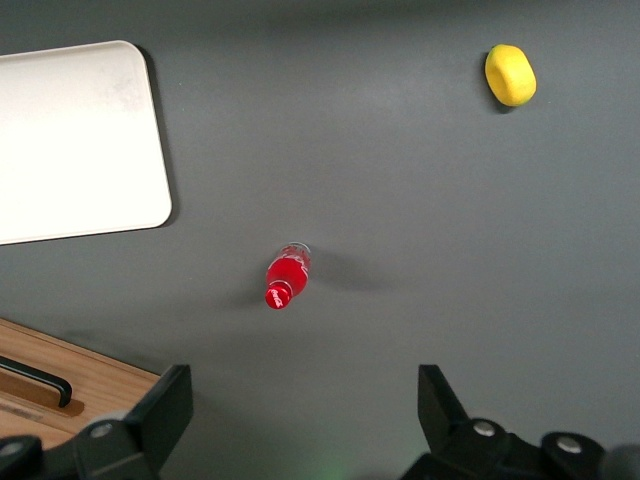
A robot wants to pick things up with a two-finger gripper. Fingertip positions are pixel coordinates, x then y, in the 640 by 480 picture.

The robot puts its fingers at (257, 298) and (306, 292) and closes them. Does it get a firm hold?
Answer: Yes

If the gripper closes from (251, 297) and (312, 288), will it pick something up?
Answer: Yes

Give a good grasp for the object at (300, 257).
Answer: [[260, 288], [301, 296]]

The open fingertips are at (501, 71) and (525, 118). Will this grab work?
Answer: No

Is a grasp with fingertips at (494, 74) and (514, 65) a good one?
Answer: No

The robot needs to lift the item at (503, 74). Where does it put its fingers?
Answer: [[507, 42], [520, 108]]

